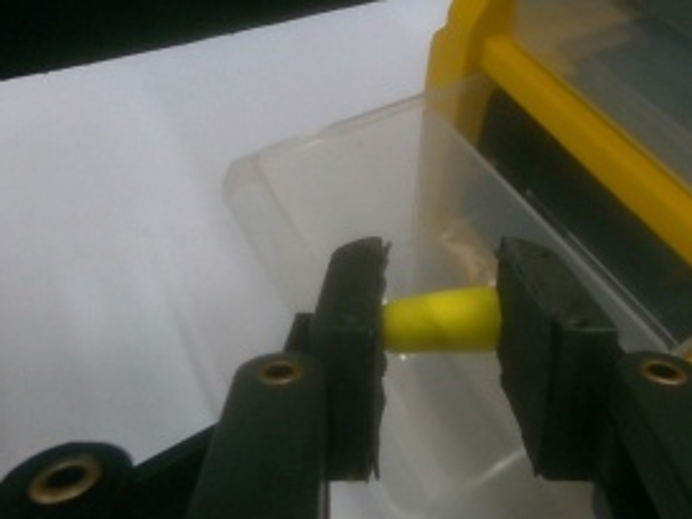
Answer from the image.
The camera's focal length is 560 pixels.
estimated depth of the small yellow cylinder at 438,319 - 9 centimetres.
depth reading for the surface at 415,11 - 42 centimetres.
the small yellow cylinder at 438,319 to the surface at 415,11 straight line - 39 centimetres.
depth of the surface at 90,207 - 30 centimetres.
true distance the surface at 115,502 to the surface at 611,209 - 17 centimetres.
Euclidean the surface at 90,207–the surface at 415,192 - 18 centimetres.
estimated depth of the surface at 415,192 - 22 centimetres.
the surface at 115,502 depth from viewpoint - 6 centimetres.
